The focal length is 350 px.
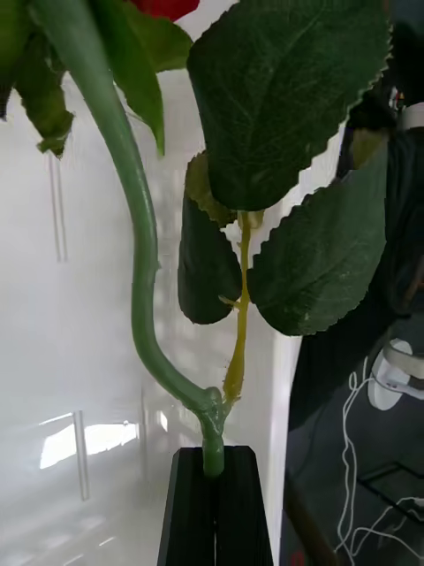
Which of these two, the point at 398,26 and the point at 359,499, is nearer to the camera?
the point at 398,26

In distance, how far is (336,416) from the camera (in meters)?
1.954

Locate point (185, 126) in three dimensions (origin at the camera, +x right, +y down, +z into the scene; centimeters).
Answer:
(-1.5, -10.9, 24.0)

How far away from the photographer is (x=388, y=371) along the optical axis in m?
2.100

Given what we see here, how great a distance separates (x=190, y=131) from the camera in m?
0.244

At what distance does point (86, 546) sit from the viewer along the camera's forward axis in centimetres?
25.5

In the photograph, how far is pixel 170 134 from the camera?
9.36 inches

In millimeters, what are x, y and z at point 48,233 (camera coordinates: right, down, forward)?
(-97, -31, 210)

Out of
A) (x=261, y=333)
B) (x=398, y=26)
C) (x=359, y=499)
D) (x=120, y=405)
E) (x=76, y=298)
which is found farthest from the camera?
(x=359, y=499)

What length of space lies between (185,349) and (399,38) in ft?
5.448

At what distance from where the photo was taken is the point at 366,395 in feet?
6.869

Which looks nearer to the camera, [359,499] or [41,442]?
[41,442]

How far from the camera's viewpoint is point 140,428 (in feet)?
0.881

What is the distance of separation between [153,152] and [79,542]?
28.8cm

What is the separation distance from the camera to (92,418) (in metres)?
0.246

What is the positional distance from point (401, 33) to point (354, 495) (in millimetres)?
2517

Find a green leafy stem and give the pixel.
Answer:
(141,264)

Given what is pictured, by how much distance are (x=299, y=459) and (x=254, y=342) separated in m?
1.910
